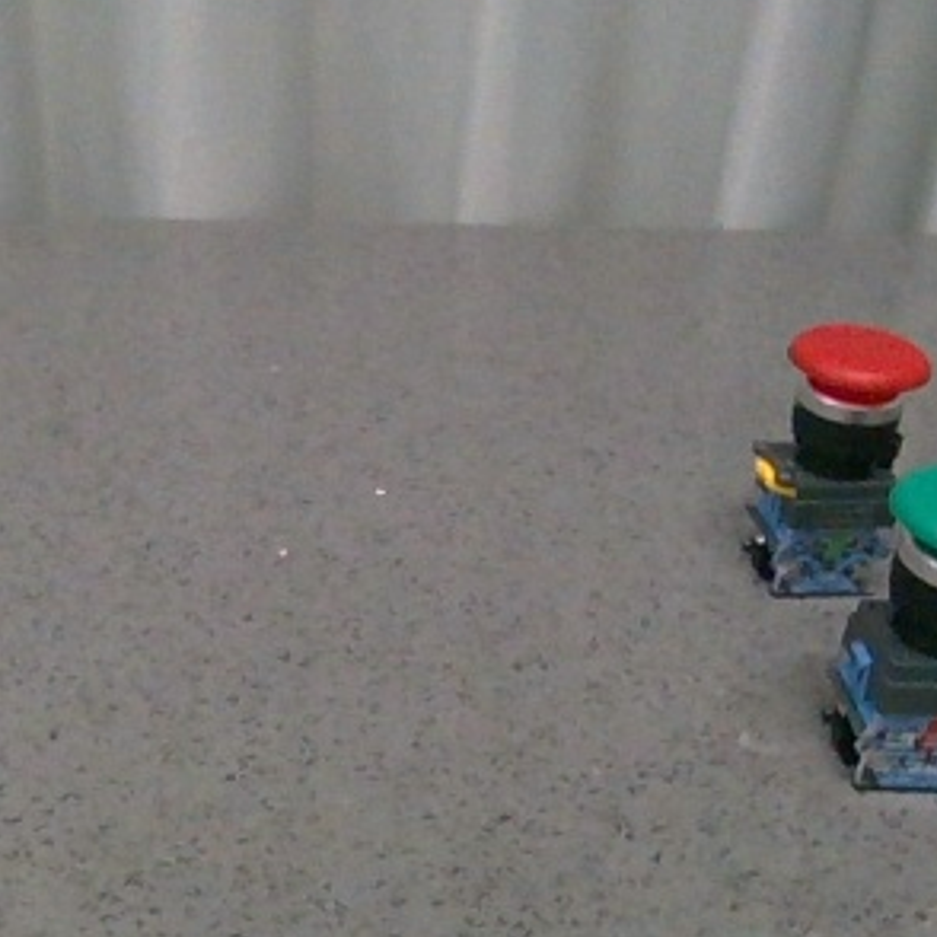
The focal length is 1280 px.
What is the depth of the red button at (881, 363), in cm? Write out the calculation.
Real span ≈ 3.7 cm
Edges: (795, 363), (929, 363)
Apparent span = 929 − 795 = 134 px
Depth = focal length × real span ÷ apparent span = 1280 × 3.7 ÷ 134 = 35.3 cm
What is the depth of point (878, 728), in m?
0.299
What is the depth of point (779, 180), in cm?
67.3
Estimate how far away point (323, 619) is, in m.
0.368
